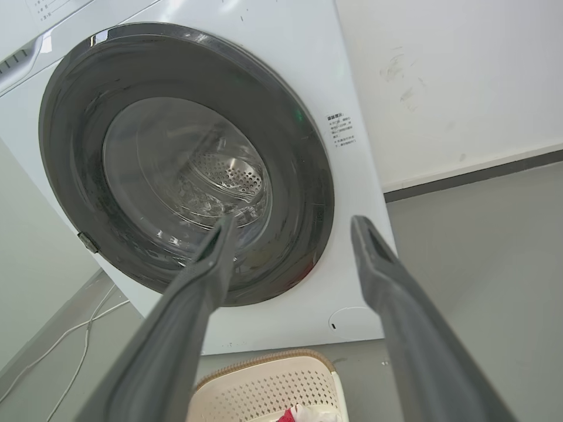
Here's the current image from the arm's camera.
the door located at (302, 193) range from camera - 42.3 centimeters
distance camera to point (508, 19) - 75.1 centimeters
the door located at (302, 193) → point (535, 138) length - 93.7 centimeters
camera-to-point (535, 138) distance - 89.0 centimeters
